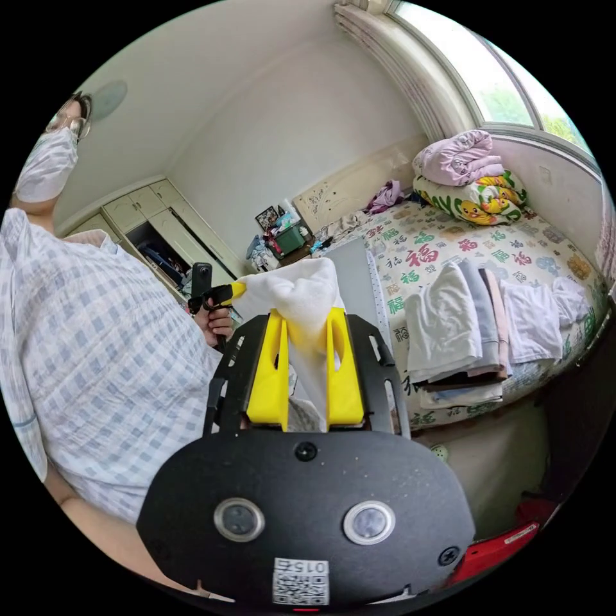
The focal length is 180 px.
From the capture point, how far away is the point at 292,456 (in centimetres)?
4.3

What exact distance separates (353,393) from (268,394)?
0.03 metres

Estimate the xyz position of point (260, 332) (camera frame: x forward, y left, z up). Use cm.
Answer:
(9.5, 2.7, -1.0)

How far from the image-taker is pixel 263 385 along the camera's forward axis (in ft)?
0.23

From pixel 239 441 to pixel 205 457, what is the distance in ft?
0.04

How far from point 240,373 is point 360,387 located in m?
0.05

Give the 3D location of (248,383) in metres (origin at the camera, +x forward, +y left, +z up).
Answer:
(0.070, 0.026, -0.029)

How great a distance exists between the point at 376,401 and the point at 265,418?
0.142 feet

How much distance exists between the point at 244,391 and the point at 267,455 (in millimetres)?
30

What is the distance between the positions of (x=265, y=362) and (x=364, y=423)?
5.0 cm

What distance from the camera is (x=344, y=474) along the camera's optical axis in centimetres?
3.9

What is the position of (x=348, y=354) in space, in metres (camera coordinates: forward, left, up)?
(0.082, -0.018, -0.019)

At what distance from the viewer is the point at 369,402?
0.207 feet

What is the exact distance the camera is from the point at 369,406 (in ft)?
0.20

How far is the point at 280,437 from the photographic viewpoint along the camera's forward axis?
0.05 m

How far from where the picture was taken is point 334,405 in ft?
0.21

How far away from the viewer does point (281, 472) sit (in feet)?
0.13

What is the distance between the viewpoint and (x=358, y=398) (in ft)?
0.21
